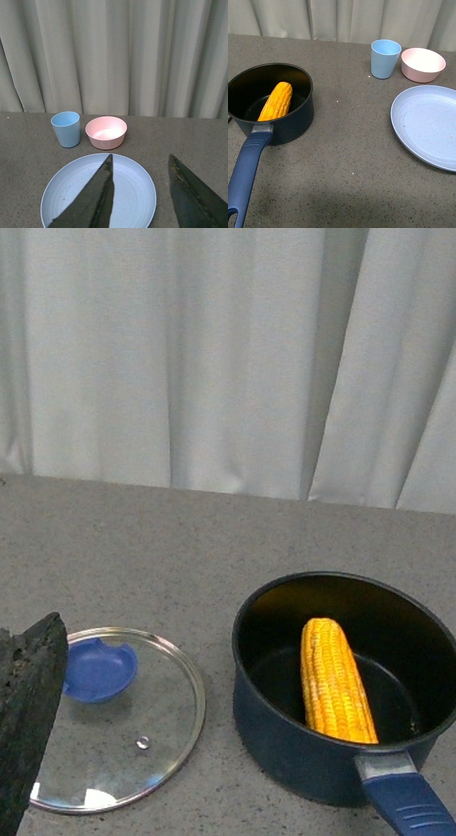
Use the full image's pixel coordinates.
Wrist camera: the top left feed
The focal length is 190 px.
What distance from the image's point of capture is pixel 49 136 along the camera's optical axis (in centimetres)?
59.3

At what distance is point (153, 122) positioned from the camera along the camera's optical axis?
0.647 m

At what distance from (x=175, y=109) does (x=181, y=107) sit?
0.091 ft

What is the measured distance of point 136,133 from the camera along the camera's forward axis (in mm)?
595

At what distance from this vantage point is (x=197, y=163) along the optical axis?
0.471m

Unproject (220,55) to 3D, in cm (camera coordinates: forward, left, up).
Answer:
(56.1, -32.3, 17.9)

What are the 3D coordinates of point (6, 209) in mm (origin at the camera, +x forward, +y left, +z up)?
(385, 217, -194)

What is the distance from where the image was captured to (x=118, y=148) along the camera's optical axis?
532 mm

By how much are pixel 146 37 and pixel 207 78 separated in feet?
0.809

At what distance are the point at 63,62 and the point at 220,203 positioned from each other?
0.610 meters

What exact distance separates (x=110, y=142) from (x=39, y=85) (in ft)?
1.202

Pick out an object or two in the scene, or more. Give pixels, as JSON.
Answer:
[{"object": "blue plate", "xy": [68, 200]}]

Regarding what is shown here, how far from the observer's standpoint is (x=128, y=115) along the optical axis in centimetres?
71.7

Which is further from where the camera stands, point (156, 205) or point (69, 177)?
point (69, 177)

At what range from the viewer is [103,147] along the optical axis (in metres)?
0.520

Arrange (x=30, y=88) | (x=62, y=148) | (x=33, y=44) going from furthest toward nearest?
(x=30, y=88), (x=33, y=44), (x=62, y=148)

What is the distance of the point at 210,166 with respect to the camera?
460 mm

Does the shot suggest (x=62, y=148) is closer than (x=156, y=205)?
No
